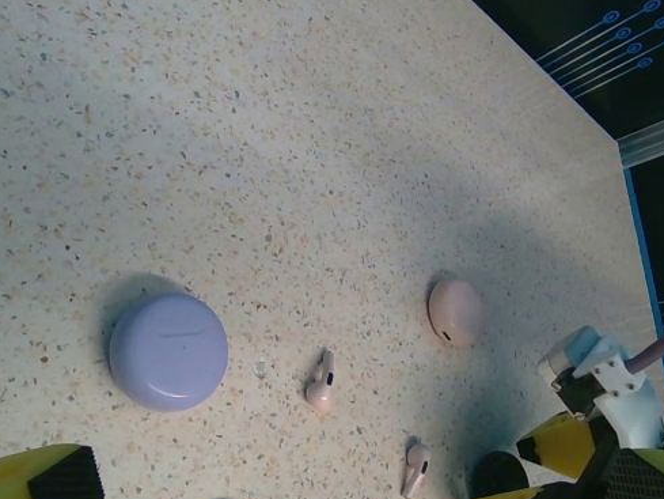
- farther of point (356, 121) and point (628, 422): point (356, 121)
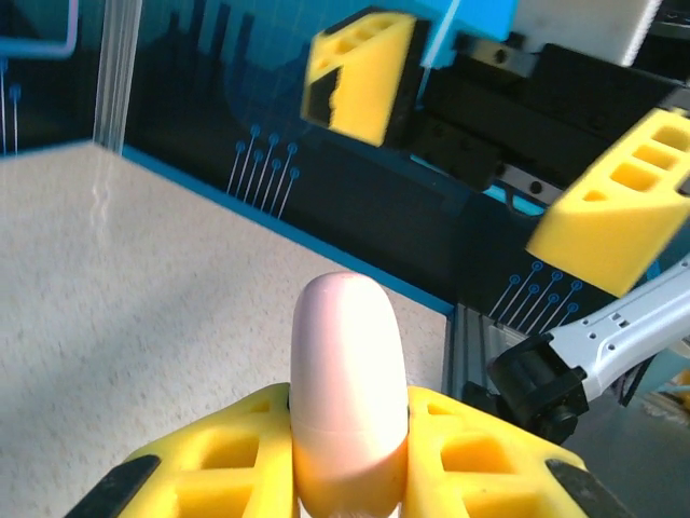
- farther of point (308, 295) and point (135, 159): point (135, 159)
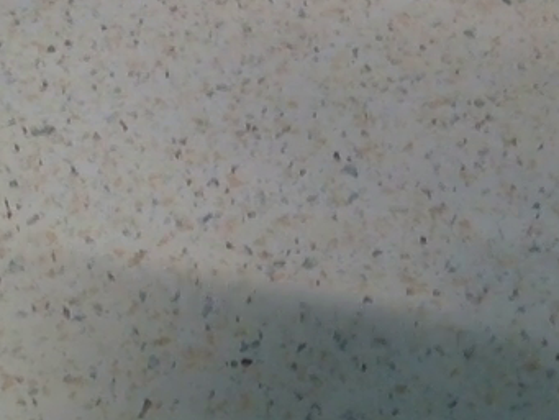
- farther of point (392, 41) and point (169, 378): point (392, 41)
